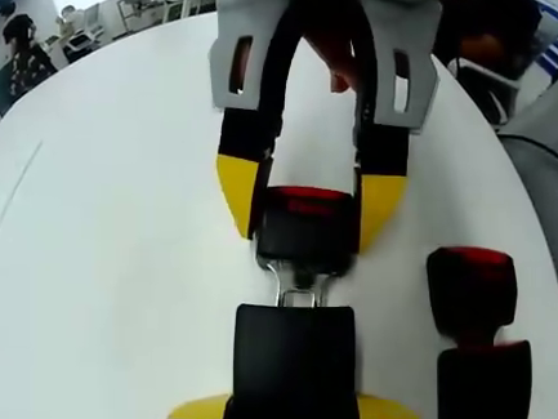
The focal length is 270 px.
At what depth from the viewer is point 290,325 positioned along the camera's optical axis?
9.6 cm

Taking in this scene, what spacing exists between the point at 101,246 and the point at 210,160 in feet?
0.33

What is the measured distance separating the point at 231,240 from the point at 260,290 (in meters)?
0.04

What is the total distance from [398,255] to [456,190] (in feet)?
0.26

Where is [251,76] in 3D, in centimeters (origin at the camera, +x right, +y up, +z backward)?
(-1.2, 6.0, -11.3)

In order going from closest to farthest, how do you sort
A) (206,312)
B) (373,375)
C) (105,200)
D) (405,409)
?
(405,409) → (373,375) → (206,312) → (105,200)

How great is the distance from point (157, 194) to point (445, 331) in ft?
0.66

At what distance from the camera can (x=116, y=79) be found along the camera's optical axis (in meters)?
0.32

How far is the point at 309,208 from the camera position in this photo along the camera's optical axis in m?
0.14

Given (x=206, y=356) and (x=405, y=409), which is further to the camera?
(x=206, y=356)

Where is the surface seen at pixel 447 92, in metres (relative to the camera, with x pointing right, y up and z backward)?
(0.188, 0.145, -0.252)

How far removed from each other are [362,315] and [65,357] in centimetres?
19.0

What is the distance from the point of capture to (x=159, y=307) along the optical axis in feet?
0.45

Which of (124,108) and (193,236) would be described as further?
(124,108)

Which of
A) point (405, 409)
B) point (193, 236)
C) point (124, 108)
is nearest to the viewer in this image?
point (405, 409)

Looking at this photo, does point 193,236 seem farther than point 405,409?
Yes

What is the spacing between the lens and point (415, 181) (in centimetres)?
17.5

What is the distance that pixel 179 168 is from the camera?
7.55 inches

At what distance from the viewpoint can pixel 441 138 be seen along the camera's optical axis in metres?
0.20

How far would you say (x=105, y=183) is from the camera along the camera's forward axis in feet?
0.64

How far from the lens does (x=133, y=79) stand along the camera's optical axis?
11.89 inches

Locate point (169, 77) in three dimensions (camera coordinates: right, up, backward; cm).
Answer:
(-12.8, 16.2, -28.2)
